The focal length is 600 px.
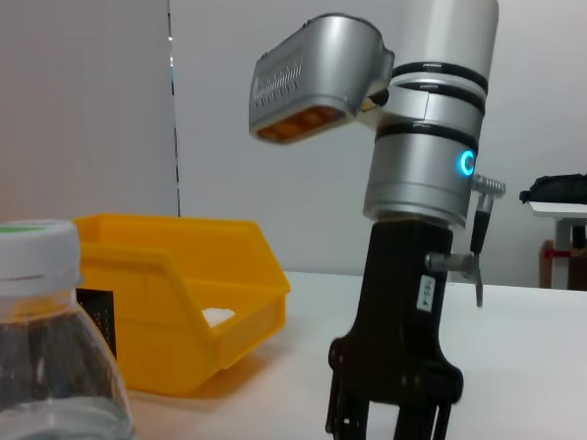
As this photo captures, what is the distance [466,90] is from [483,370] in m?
0.286

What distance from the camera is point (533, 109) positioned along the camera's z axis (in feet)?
8.436

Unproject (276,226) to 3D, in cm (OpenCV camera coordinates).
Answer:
(-2.5, 1.0, 88.8)

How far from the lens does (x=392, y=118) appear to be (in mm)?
329

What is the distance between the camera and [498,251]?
270.0 centimetres

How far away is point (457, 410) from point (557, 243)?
6.173 feet

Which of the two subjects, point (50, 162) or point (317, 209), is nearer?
point (50, 162)

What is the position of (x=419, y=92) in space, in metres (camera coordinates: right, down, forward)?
(0.068, -0.068, 0.324)

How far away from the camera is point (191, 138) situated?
0.904m

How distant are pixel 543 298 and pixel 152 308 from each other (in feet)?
1.595

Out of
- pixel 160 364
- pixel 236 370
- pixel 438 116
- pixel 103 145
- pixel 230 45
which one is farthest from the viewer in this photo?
pixel 230 45

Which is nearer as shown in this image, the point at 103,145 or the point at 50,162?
the point at 50,162

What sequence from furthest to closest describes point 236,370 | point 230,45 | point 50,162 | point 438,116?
point 230,45
point 50,162
point 236,370
point 438,116

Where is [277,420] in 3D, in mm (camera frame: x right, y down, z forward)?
(-11, 146, 434)

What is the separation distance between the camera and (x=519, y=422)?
42.8 cm

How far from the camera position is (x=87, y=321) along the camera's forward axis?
0.195 meters

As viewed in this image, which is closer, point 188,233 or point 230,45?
point 188,233

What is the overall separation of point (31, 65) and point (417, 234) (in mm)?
485

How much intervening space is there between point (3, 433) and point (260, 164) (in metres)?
0.729

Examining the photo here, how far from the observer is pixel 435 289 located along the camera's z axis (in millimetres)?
317

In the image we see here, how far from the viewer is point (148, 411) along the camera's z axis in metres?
0.452

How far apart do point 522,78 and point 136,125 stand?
85.25 inches

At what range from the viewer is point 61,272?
0.181m
